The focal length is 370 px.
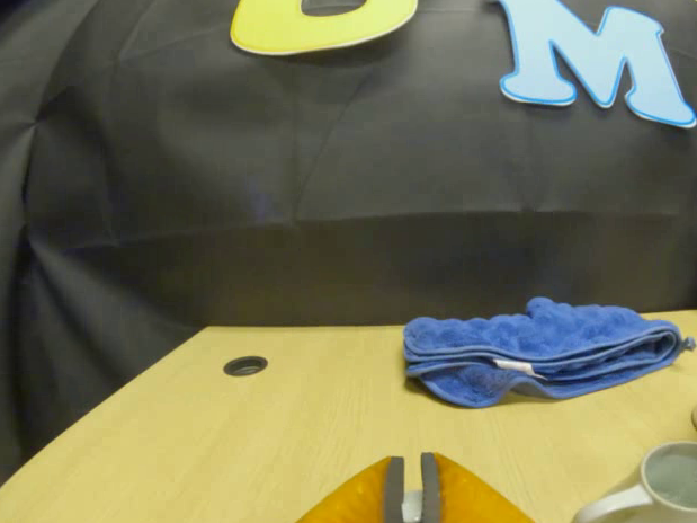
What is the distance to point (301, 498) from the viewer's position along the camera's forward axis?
0.20 m

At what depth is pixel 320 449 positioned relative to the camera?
258 millimetres

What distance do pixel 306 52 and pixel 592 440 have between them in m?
0.66

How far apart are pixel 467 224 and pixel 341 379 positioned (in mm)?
290

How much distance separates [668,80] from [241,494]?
868mm

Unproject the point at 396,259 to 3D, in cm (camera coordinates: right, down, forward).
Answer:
(6.8, -0.3, 50.8)

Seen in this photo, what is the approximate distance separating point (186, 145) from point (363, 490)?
0.58 m

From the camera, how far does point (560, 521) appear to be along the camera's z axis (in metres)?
0.14

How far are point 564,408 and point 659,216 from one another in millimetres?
422

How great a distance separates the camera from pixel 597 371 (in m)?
0.30

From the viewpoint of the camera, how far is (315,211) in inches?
20.14

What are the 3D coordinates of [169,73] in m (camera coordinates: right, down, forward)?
(-0.327, -0.377, 0.494)

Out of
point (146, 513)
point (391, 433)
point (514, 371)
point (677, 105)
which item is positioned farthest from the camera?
point (677, 105)

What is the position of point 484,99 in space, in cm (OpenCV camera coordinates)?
(18.3, -27.3, 44.9)

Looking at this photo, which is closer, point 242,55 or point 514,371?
point 514,371

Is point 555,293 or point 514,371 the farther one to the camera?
point 555,293

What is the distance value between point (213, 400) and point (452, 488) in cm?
32.5

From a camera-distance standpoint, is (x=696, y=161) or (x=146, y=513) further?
(x=696, y=161)

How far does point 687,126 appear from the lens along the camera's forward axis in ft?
1.24

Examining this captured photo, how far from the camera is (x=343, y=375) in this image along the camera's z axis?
39.7 cm

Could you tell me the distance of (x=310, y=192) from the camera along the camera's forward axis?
1.666 ft

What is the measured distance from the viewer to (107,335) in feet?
1.88

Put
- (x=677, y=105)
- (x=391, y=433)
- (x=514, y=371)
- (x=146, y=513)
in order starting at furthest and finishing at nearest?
(x=677, y=105)
(x=514, y=371)
(x=391, y=433)
(x=146, y=513)
